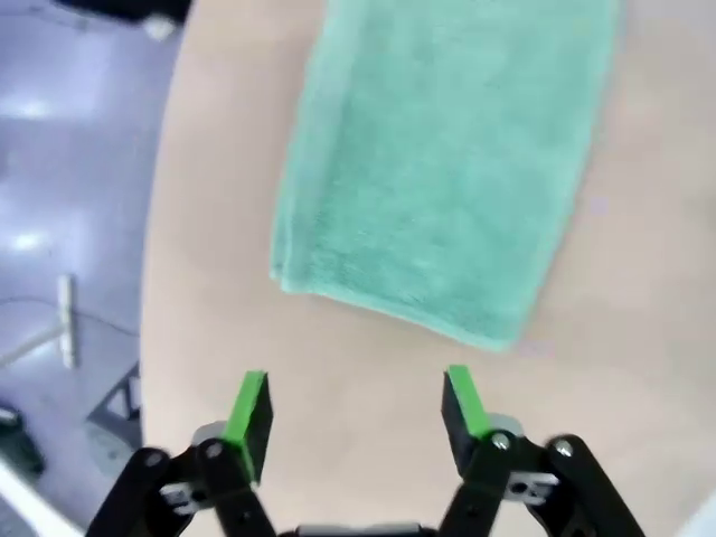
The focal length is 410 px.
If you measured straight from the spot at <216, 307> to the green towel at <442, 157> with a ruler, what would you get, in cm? ~19.9 cm
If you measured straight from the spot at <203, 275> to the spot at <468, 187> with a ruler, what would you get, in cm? ~20.3 cm
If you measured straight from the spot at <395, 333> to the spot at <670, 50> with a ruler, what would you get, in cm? ~27.7 cm
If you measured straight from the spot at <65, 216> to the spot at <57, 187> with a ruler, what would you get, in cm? ~13.9 cm
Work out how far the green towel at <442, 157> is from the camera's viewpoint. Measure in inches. ~9.2 in
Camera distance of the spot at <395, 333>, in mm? ~276 mm
